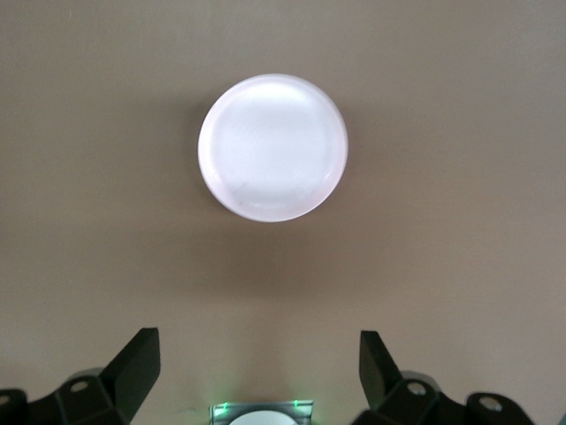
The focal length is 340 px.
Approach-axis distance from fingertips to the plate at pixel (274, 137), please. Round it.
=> Approx. 0.29m.
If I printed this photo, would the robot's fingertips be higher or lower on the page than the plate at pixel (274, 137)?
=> Lower.
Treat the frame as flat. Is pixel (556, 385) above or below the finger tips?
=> Below.
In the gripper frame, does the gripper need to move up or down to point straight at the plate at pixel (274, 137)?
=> Up.
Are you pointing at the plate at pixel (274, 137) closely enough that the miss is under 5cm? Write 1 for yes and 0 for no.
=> 0
